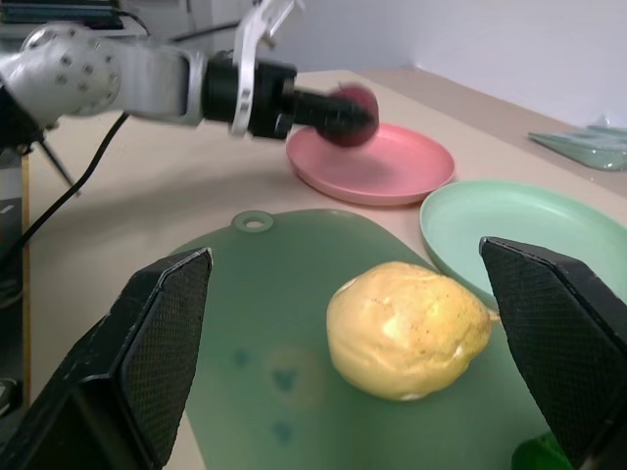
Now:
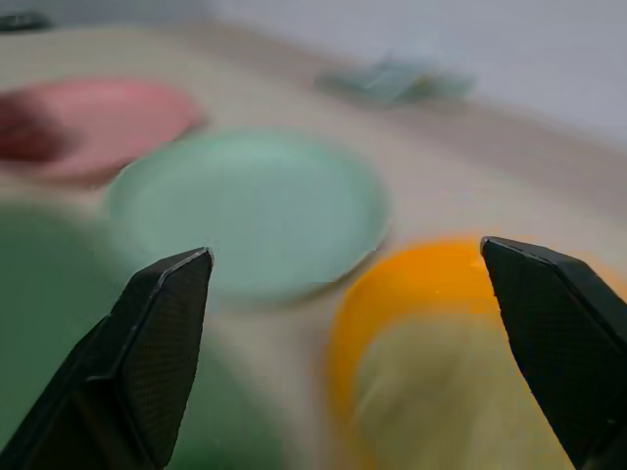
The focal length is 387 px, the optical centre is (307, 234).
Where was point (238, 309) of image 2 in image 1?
hidden
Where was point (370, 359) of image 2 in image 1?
out of view
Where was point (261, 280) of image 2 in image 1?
hidden
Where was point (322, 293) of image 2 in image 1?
hidden
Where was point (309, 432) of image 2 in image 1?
hidden
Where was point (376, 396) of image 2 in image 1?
out of view
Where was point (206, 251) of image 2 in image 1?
on the gripper
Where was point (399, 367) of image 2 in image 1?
out of view
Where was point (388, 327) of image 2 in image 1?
out of view
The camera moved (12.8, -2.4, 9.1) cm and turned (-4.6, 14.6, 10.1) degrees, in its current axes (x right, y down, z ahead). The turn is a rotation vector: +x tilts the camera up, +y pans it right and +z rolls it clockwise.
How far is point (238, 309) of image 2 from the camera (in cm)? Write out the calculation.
In image 1: hidden, so can't triangulate
Depth ≈ 21.7 cm
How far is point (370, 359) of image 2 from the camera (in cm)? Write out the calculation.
In image 1: out of view, so can't triangulate
Depth ≈ 19.3 cm
